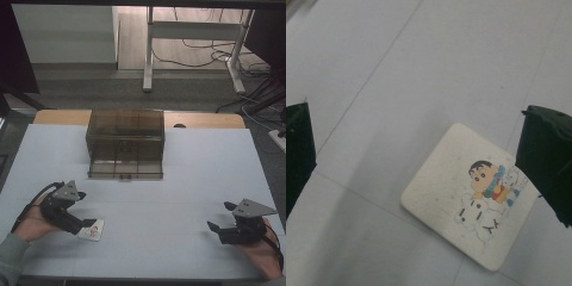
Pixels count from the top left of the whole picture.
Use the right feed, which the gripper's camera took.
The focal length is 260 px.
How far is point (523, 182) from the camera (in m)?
0.14
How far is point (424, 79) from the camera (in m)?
0.16
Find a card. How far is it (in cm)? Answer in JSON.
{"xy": [471, 197], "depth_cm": 13.6}
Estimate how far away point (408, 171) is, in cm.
14.2
